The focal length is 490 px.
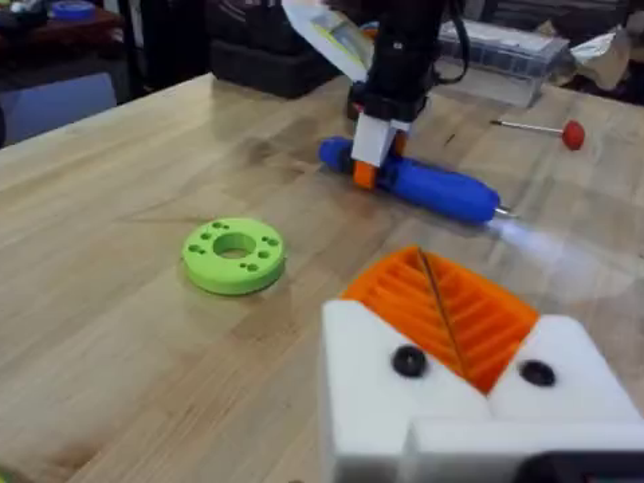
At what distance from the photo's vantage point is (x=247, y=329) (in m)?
0.376

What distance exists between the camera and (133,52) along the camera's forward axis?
255.6cm

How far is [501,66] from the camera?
77.4 centimetres

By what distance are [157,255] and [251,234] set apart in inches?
3.46

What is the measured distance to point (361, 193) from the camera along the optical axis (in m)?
0.548

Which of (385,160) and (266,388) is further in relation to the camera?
(385,160)

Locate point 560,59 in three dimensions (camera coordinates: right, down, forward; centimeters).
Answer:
(39.2, -29.9, 82.6)

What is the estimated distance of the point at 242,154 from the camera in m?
0.603

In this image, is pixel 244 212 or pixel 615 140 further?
pixel 615 140

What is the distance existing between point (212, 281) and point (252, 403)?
112 mm

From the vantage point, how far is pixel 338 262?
449 mm

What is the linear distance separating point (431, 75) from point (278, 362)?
322mm

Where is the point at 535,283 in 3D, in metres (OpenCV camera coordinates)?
(0.192, 0.038, 0.447)

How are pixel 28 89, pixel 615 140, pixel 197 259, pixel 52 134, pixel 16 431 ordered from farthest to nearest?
pixel 28 89 > pixel 615 140 > pixel 52 134 > pixel 197 259 > pixel 16 431

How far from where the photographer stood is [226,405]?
0.321 m

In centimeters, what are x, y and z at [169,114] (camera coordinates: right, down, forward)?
(-21.5, -17.9, 68.2)

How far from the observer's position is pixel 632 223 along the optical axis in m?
0.541

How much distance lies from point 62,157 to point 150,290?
27.0 cm

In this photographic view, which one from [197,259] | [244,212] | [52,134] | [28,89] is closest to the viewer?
[197,259]

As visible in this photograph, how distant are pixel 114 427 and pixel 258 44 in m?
0.599

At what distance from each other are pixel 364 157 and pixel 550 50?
1.452ft

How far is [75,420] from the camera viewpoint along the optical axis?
303 millimetres
